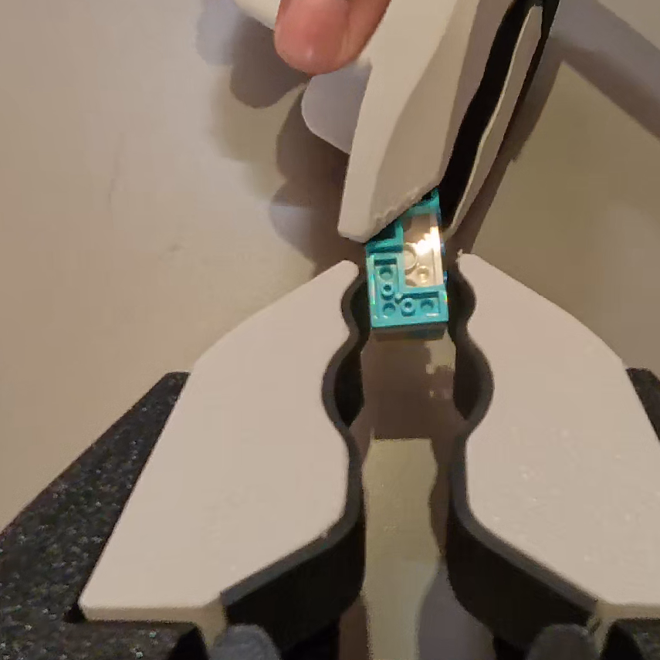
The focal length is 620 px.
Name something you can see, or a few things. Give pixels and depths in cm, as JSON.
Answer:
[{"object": "pale grey counter", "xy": [52, 20], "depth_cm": 22.3}]

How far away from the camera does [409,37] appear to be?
0.11 m

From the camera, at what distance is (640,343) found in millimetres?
181

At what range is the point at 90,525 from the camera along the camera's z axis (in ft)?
0.25

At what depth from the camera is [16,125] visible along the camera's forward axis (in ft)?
0.68

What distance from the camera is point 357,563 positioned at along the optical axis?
77mm

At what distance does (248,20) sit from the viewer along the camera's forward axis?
0.23m

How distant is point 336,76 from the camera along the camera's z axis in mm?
181

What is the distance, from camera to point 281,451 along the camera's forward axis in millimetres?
83
